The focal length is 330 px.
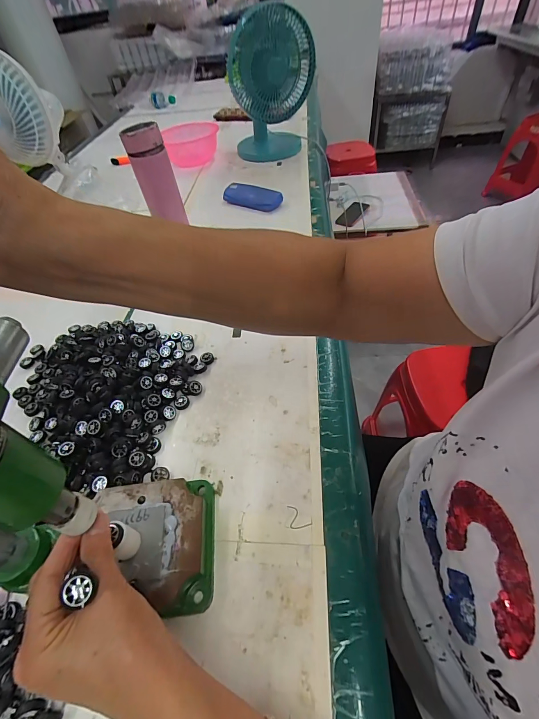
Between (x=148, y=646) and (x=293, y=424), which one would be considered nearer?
(x=148, y=646)

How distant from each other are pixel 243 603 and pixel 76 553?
0.506ft

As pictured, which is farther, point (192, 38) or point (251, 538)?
point (192, 38)

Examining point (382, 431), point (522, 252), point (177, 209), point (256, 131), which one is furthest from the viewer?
point (382, 431)

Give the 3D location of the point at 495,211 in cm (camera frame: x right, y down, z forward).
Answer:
(15.0, -9.8, 21.8)

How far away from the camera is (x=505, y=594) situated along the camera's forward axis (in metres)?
0.197

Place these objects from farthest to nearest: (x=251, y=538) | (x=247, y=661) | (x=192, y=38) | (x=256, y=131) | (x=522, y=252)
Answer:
(x=192, y=38) > (x=256, y=131) > (x=251, y=538) > (x=247, y=661) > (x=522, y=252)

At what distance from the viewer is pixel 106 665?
0.190 m

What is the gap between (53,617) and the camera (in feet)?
0.653

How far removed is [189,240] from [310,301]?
0.101 metres

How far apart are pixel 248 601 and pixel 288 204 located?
2.502ft

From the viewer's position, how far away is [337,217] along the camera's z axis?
1.301m

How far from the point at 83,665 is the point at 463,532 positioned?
0.833ft

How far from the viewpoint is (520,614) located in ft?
0.611

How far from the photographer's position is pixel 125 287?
0.636 feet

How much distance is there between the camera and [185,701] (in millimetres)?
191

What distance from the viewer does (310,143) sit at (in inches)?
39.02

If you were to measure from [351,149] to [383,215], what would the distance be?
922mm

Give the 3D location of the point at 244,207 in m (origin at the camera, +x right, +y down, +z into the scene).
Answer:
(-0.059, -0.360, 0.775)

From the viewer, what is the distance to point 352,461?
0.374 m

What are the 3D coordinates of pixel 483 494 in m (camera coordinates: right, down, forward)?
(0.143, 0.091, 0.219)

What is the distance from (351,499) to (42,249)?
0.338m

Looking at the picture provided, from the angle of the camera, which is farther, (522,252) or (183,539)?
(183,539)
